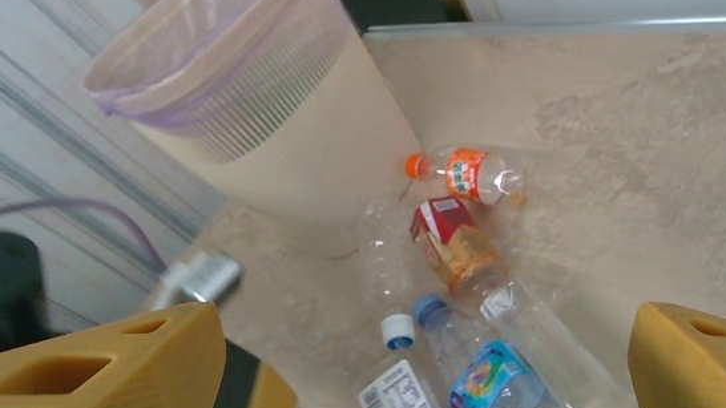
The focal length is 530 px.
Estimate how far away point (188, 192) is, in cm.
85.3
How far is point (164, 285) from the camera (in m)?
0.767
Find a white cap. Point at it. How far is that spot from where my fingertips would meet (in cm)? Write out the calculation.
Where the fingertips would meet: at (426, 326), depth ~ 9.4 cm
White cap: at (396, 327), depth ~ 47.9 cm
Forward = object depth - fingertip depth = 47.9 - 9.4 = 38.5 cm
Right of the fingertips ~ -2.4 cm
Down from the fingertips ~ 14.0 cm
Straight-line distance = sqrt(forward**2 + right**2 + down**2) = sqrt(38.5**2 + (-2.4)**2 + 14.0**2) = 41.0 cm
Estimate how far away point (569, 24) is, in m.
0.741
